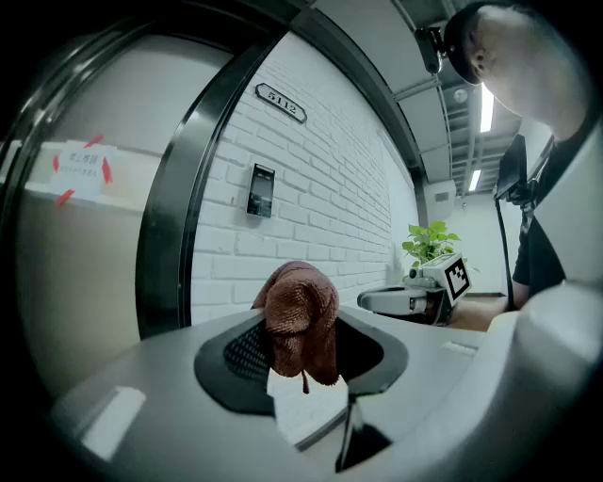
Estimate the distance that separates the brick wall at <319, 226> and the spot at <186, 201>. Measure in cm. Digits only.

44.9

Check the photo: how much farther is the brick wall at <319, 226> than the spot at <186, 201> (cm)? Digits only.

31.6

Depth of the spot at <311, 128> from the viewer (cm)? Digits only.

57.5

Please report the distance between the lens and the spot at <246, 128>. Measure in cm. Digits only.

37.5

